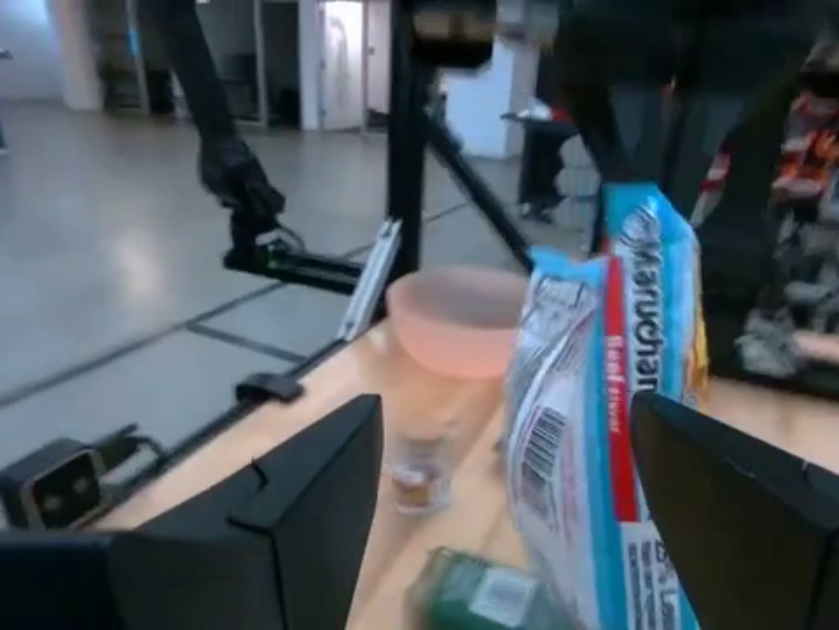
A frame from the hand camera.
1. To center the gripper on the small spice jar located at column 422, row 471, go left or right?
left
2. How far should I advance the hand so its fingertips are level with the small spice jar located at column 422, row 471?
0.211 m
